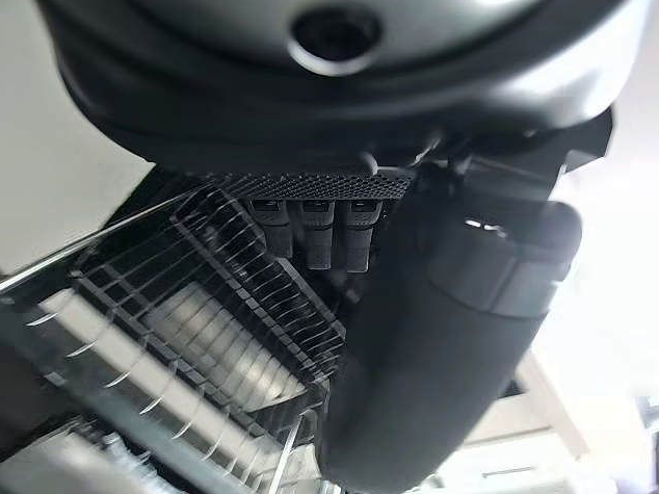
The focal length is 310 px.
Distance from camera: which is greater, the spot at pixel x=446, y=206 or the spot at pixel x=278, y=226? The spot at pixel x=278, y=226.
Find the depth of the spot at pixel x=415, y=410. About 0.059 m.
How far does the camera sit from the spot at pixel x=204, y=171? About 0.068 m.
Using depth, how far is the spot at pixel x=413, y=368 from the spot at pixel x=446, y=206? About 0.032 m.
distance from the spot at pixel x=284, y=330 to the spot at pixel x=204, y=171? About 0.499 m.
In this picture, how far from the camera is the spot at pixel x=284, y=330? About 0.539 m.
